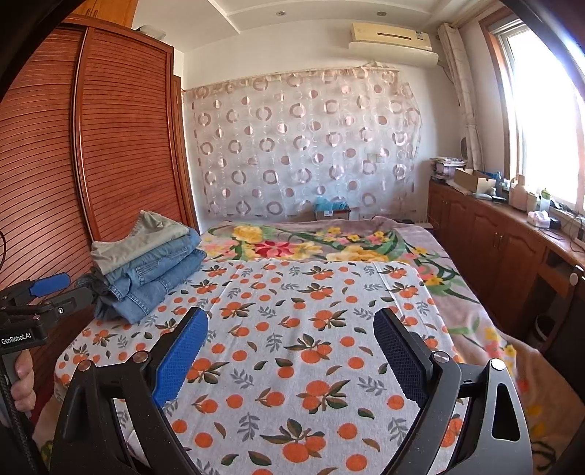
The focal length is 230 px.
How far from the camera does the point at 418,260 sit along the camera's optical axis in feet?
3.22

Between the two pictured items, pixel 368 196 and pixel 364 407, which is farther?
pixel 368 196

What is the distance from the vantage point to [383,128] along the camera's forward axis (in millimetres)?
1746

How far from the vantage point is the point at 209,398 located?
0.22 metres

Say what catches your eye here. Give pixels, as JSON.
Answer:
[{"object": "wooden cabinet", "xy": [494, 249]}]

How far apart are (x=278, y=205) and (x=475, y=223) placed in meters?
1.75

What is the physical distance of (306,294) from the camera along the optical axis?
16.53 inches

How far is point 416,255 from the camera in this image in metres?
1.03

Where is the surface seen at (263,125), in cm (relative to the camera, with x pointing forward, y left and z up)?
(190.0, 26.1, 113.7)

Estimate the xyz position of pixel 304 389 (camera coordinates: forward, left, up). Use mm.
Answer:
(236, -15, -170)

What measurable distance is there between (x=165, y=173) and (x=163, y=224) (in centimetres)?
91.3

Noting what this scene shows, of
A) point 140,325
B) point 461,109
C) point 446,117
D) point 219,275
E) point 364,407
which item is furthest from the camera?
point 446,117

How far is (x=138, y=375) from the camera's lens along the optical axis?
0.06 m

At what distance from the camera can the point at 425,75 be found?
4.693 feet

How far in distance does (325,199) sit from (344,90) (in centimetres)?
107.7

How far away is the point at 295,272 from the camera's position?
49.8cm

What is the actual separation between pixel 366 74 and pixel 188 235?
210.0 centimetres

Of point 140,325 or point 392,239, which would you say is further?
point 392,239
